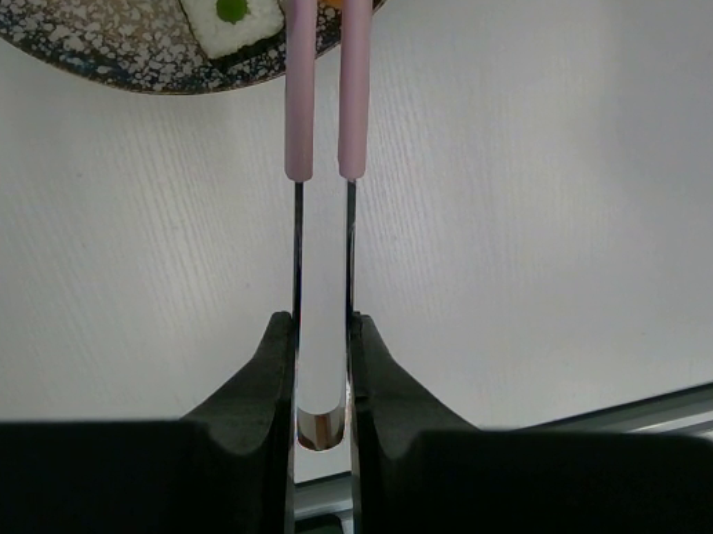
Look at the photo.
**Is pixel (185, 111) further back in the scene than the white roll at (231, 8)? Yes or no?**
yes

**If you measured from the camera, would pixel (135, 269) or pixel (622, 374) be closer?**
pixel (135, 269)

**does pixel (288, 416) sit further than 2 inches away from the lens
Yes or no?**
yes

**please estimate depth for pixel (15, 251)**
11.4 inches

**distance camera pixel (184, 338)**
12.8 inches

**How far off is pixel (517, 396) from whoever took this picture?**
15.0 inches

